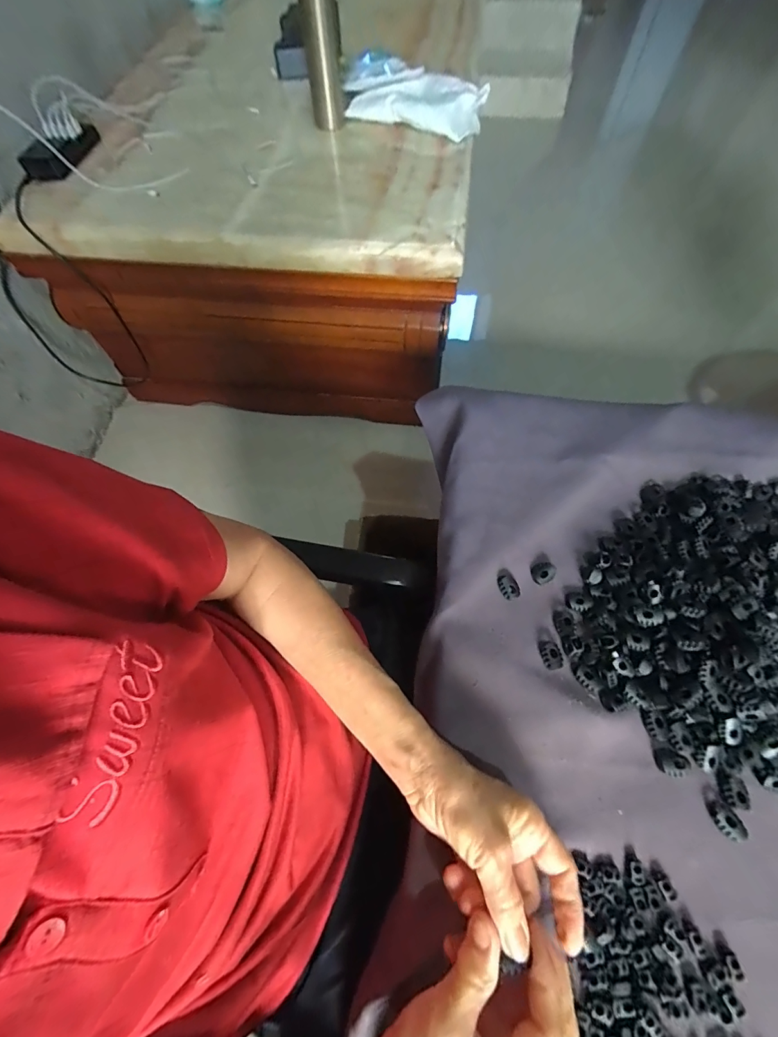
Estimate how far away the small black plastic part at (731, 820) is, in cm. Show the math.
Endpoints: (713, 803), (745, 840)
Physical size ≈ 3.6 cm
Size in pixels = sqrt((745 - 713)^2 + (840 - 803)^2) = 49 px
Focal length ≈ 400 px
Distance = focal length * physical size / size in pixels = 400 * 3.6 / 49 = 29.4 cm
